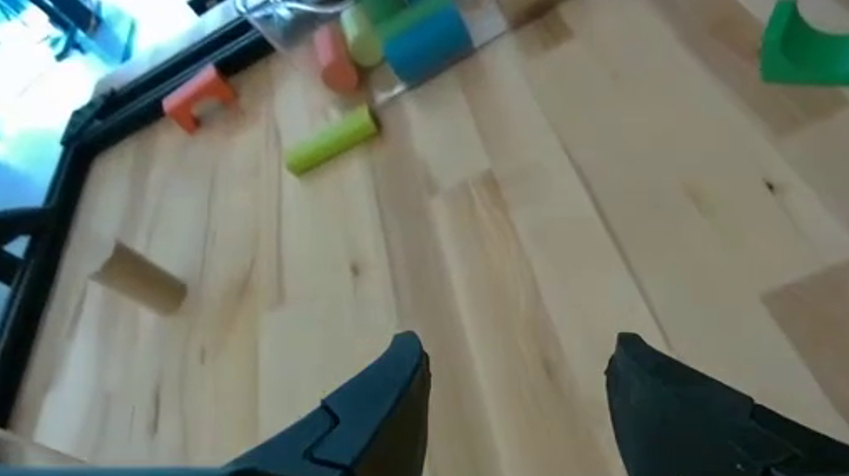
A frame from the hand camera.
* **offset to the green arch block, gripper frame:** Right by 16.6 centimetres / up by 6.5 centimetres / forward by 19.8 centimetres.
